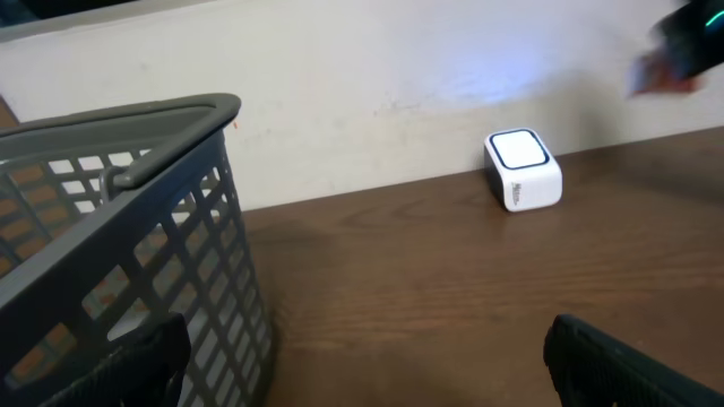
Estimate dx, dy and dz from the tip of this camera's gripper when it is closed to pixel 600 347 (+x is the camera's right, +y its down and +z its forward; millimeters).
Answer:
(51, -3, -19)

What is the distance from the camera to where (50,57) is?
1.883 feet

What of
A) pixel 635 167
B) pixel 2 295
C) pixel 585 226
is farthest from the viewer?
pixel 635 167

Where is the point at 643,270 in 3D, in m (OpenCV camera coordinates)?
(0.323, 0.077, 0.421)

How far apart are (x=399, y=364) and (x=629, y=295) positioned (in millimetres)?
262

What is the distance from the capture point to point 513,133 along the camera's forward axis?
59.4 cm

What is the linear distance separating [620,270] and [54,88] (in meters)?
0.87

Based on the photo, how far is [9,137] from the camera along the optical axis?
337 millimetres

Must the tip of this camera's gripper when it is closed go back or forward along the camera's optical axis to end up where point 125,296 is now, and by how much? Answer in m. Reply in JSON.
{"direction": "forward", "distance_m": 0.090}

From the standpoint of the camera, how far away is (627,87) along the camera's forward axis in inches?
24.83

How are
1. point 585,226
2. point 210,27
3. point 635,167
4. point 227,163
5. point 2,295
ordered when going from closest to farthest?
point 2,295, point 227,163, point 585,226, point 210,27, point 635,167

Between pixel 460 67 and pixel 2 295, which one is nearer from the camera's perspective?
pixel 2 295

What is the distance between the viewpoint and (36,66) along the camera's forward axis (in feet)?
1.90

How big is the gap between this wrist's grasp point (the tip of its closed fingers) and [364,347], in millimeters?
328

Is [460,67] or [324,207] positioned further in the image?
[324,207]

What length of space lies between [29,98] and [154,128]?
19.02 inches

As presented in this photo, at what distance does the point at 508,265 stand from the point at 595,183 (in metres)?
0.25

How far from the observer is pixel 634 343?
1.146ft

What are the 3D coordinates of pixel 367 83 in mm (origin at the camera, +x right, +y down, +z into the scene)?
(4, -201, 609)

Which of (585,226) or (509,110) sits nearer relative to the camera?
(585,226)

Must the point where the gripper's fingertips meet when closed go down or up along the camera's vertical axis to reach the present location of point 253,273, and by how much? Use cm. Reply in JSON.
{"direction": "down", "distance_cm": 2.9}

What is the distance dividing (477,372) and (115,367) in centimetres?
35.0

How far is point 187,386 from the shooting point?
235 mm

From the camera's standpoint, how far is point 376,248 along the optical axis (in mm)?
545

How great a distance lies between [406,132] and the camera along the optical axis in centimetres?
65.4

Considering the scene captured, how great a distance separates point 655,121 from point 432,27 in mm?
453

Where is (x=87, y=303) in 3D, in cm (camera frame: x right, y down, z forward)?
(-13.3, 4.8, 17.5)
